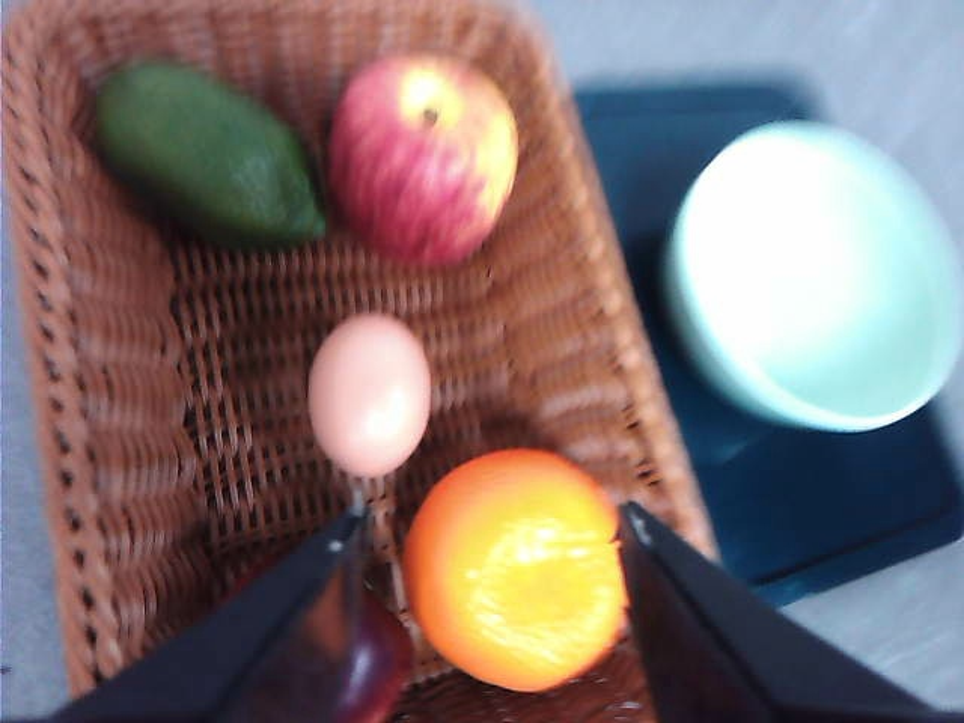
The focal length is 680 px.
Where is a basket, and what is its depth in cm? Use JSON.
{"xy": [119, 377], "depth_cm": 22.3}
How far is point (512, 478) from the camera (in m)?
0.23
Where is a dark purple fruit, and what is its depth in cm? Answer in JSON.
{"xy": [377, 663], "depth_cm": 20.4}
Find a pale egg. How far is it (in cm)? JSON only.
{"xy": [371, 392], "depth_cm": 23.8}
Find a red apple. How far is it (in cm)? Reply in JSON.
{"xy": [422, 160], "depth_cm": 23.3}
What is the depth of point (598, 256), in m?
0.27
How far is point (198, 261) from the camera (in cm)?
27.2
